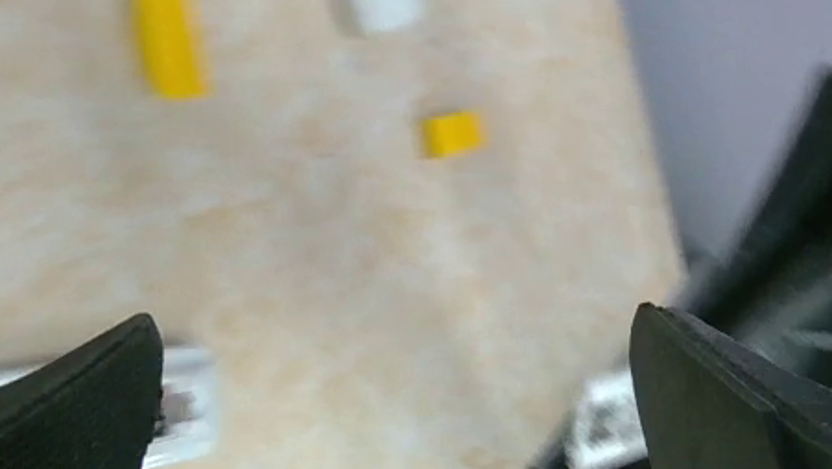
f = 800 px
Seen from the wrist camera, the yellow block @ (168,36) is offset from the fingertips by 4.2 in to the left.
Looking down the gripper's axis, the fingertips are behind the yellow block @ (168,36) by 8.2 in.
